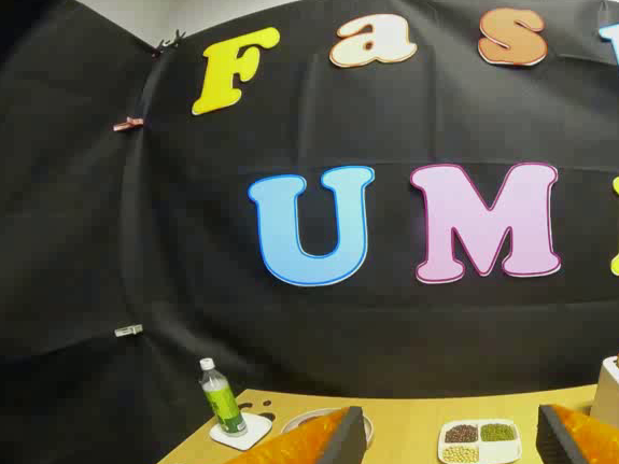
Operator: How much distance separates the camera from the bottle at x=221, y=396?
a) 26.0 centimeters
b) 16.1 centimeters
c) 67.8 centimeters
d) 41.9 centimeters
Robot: c
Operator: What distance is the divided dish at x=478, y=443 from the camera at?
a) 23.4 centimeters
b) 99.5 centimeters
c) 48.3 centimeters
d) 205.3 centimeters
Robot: c
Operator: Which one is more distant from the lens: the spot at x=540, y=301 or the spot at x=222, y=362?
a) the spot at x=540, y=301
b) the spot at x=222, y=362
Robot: b
